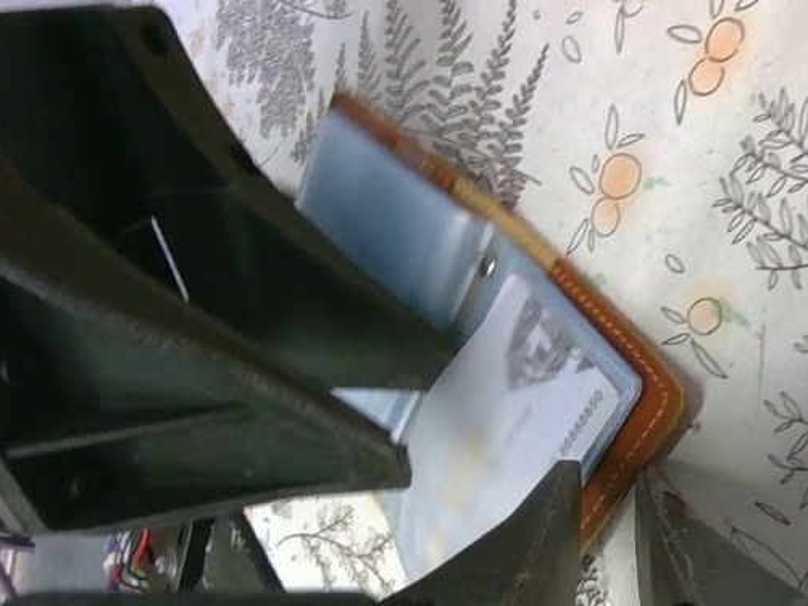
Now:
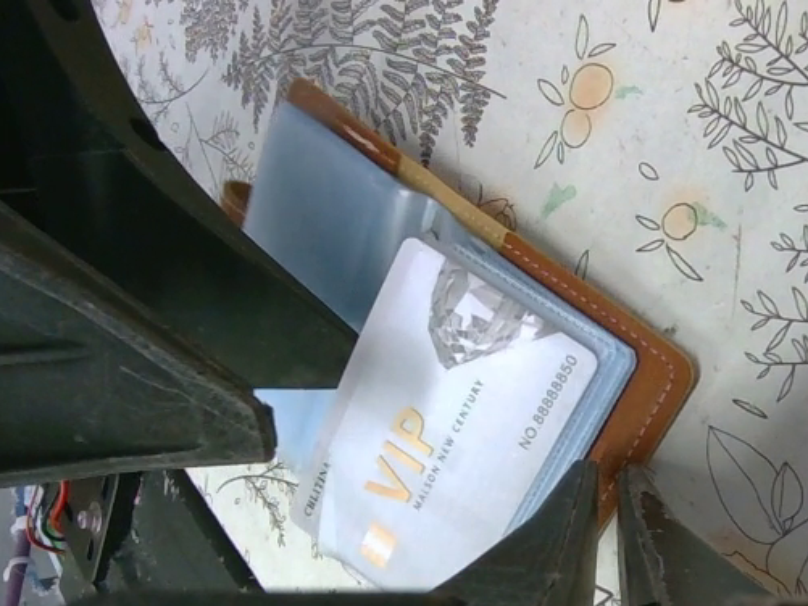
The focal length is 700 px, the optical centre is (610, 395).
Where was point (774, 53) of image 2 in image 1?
[798, 151]
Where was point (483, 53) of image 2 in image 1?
[520, 140]
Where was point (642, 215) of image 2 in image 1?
[668, 307]
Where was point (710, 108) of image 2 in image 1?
[734, 203]
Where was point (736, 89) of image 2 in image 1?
[760, 185]
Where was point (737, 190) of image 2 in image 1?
[761, 288]
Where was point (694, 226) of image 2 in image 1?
[718, 322]
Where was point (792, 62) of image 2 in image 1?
out of view
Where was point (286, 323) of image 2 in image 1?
moved
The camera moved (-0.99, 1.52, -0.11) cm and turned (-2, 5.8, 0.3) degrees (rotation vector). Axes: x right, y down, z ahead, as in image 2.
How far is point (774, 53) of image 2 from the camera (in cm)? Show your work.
In image 1: (798, 151)
Lens distortion: small
With the camera's turn undone = (798, 151) rotated by (2, -5.8, -0.3) degrees = (724, 128)
Parallax in y = 128 − 53 = 75 px
Pixels from centre = 128 − 395 = -267 px
Depth = (focal length × move down − pixels from centre × move ahead) ÷ parallax = (700 × 1.52 − (-267) × (-0.11)) ÷ 75 = (1064 − 29.37) ÷ 75 = 1034.63 ÷ 75 = 13.8 cm
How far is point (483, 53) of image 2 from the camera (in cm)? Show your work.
In image 1: (520, 140)
Lens distortion: small
With the camera's turn undone = (520, 140) rotated by (2, -5.8, -0.3) degrees = (444, 108)
Parallax in y = 108 − 53 = 55 px
Pixels from centre = 108 − 395 = -287 px
Depth = (focal length × move down − pixels from centre × move ahead) ÷ parallax = (700 × 1.52 − (-287) × (-0.11)) ÷ 55 = (1064 − 31.57) ÷ 55 = 1032.43 ÷ 55 = 18.8 cm
